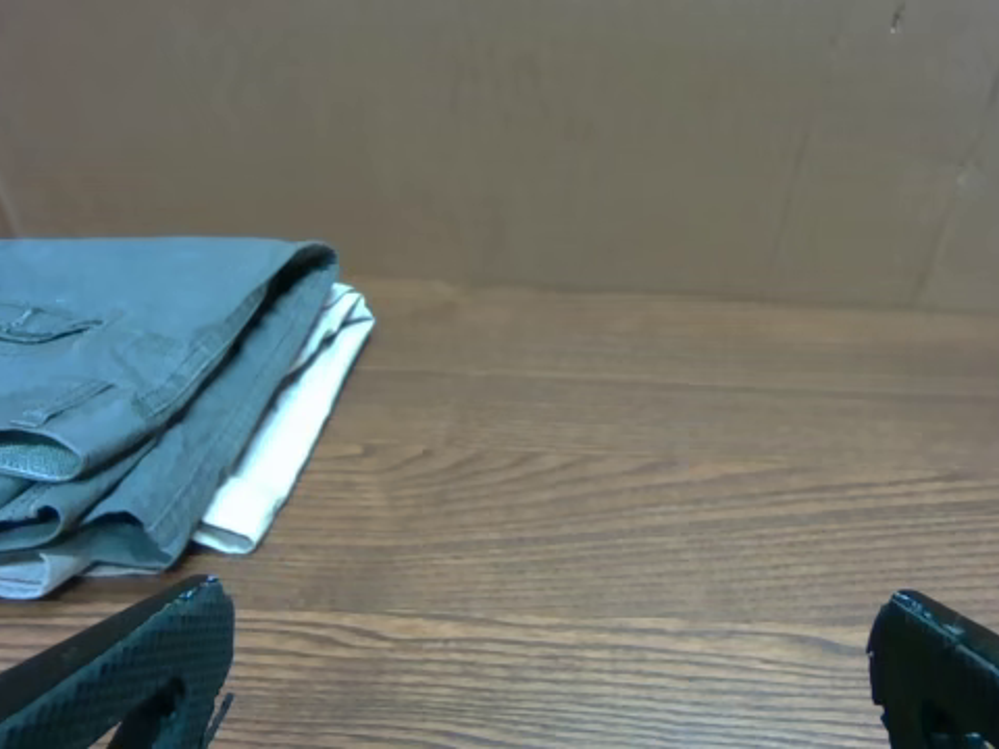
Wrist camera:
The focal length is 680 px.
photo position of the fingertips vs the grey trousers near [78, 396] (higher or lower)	lower
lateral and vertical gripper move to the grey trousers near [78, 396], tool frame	left: 20.6cm, then down: 6.2cm
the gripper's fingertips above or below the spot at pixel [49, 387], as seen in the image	below
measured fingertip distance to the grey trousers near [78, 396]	28.3cm
